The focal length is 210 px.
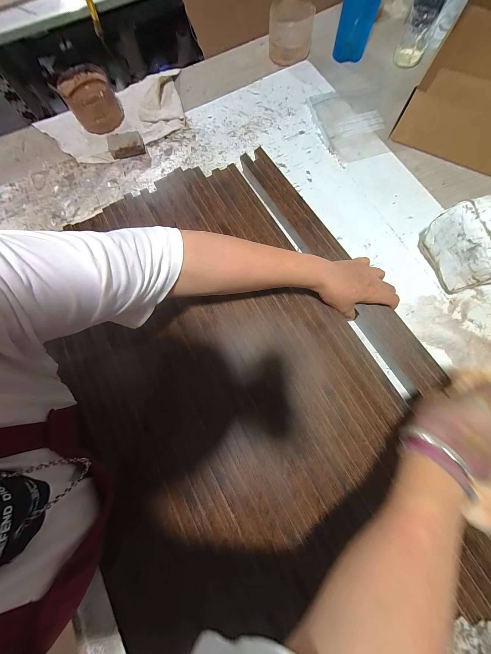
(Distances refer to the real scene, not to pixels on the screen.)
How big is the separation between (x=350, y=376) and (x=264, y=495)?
0.196m

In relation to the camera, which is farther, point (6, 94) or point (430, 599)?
point (6, 94)

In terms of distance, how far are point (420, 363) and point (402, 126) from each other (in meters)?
0.484

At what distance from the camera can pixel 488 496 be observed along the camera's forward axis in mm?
235

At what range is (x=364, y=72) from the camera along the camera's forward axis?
1.727 ft

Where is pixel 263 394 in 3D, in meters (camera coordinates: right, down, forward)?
(0.026, 0.097, 0.302)

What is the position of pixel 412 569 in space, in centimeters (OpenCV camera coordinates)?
(12.6, 18.3, 16.0)

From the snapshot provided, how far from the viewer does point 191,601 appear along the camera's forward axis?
252 mm

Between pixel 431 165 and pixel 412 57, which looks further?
pixel 412 57

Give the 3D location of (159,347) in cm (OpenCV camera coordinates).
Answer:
(-13.5, 3.2, 33.1)

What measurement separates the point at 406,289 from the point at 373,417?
0.791ft

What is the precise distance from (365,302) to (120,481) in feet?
1.368

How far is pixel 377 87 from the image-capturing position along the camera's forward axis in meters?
0.507

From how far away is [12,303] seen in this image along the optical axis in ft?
0.501

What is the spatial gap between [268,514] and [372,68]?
95.9 centimetres

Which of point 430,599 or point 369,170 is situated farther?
point 369,170

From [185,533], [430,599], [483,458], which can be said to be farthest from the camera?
[185,533]

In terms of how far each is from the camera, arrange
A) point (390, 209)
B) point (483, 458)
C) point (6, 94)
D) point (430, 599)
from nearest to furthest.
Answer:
point (430, 599) → point (483, 458) → point (390, 209) → point (6, 94)

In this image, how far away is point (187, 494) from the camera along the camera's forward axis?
10.77 inches

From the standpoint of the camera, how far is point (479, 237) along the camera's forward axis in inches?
11.66

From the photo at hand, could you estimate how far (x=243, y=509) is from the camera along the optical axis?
0.884ft

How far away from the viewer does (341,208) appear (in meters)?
0.426

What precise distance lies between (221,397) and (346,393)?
0.177m
